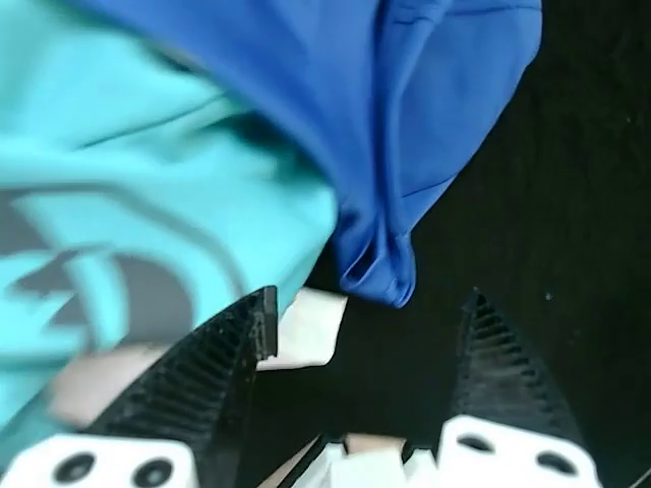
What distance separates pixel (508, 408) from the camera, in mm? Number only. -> 86
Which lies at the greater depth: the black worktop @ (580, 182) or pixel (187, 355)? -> black worktop @ (580, 182)
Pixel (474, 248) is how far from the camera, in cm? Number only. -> 25.9
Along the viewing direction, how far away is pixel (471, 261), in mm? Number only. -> 259
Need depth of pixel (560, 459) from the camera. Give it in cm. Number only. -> 7.6
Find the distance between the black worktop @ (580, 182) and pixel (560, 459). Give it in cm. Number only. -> 22.4
